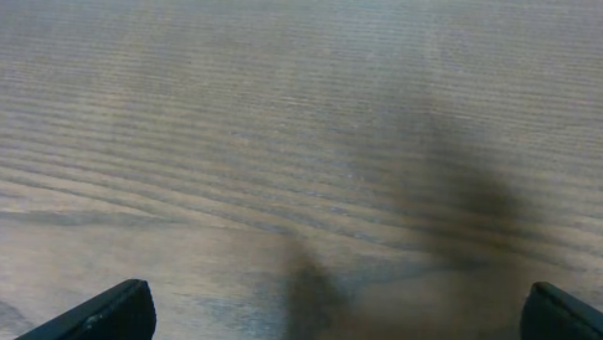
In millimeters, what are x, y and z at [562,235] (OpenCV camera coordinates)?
(119, 30, 174)

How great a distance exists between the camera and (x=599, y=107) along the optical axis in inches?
7.93

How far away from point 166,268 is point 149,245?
16 millimetres

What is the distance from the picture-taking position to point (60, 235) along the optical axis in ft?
0.698

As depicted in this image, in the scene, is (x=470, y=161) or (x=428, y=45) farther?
(x=428, y=45)

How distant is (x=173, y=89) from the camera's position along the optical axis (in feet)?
0.814

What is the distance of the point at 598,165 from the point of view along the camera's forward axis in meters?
0.187

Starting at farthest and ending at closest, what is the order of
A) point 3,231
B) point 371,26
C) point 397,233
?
point 371,26, point 3,231, point 397,233

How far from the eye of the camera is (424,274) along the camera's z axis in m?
0.176

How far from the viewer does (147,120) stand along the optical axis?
24.0cm

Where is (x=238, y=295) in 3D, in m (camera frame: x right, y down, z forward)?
(-0.028, 0.056, 0.185)

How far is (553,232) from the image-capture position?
0.175 metres

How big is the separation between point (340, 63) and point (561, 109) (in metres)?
0.125

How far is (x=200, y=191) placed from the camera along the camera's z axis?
0.697ft

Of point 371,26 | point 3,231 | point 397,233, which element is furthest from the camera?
point 371,26

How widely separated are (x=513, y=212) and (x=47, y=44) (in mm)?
309

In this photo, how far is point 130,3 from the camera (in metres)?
0.293

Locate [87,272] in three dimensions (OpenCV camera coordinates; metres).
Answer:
(-0.101, 0.049, 0.201)

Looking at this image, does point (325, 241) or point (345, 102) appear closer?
point (325, 241)

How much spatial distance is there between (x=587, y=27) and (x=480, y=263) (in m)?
0.167

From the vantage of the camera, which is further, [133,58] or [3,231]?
[133,58]

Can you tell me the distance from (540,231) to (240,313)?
5.53 inches
